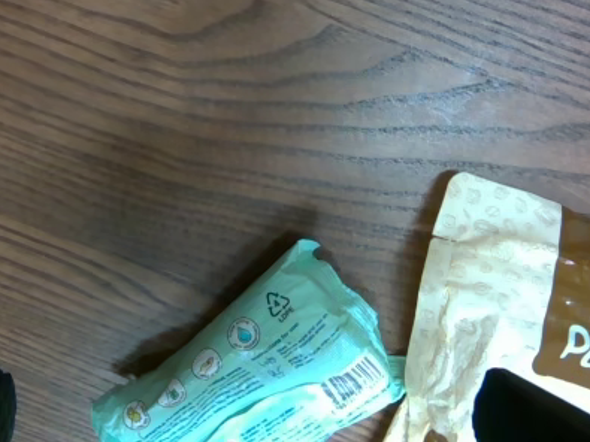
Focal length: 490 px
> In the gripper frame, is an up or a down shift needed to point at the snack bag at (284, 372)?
Down.
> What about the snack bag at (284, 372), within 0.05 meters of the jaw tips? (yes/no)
No.
